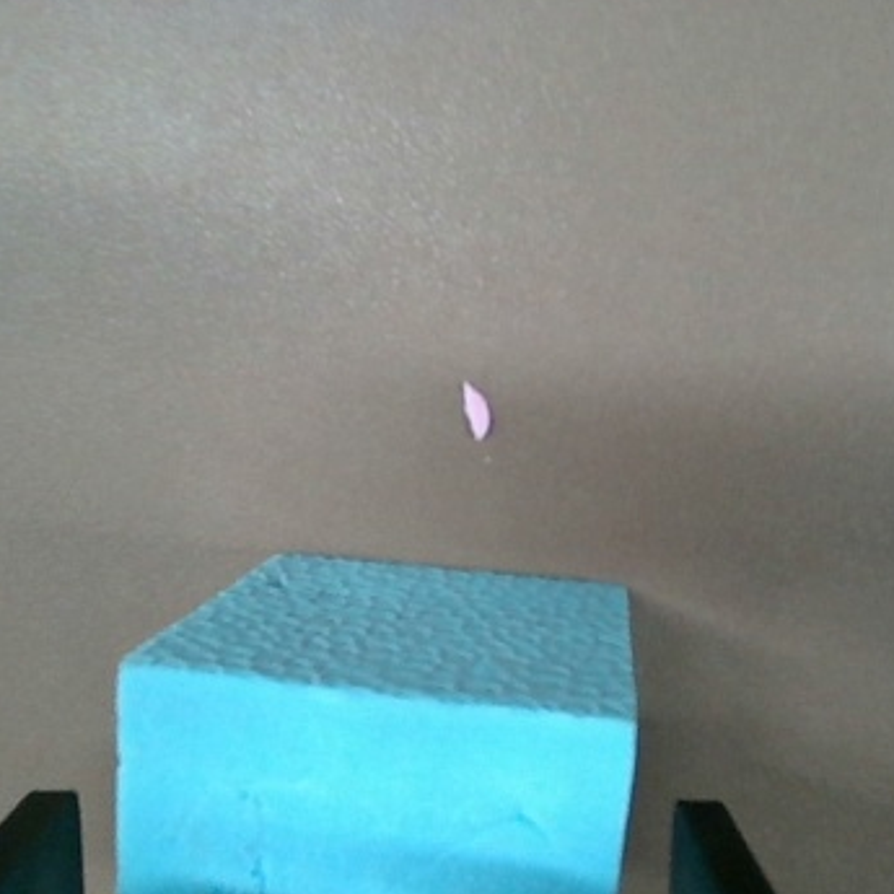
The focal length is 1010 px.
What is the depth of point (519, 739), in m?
0.109
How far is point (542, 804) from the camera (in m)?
0.110
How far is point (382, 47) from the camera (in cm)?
15.7
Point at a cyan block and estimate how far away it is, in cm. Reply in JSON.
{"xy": [377, 776], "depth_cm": 11.2}
